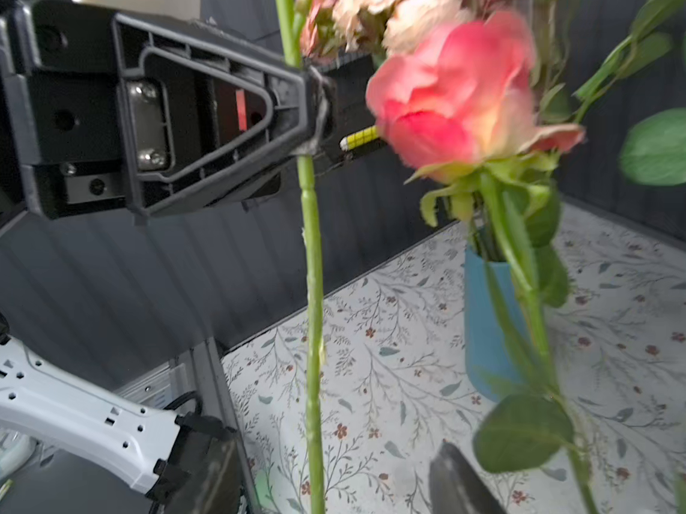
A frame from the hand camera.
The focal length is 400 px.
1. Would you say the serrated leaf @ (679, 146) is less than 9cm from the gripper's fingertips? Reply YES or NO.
NO
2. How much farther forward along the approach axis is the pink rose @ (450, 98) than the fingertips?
9.3cm
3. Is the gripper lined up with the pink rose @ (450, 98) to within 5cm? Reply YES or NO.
NO
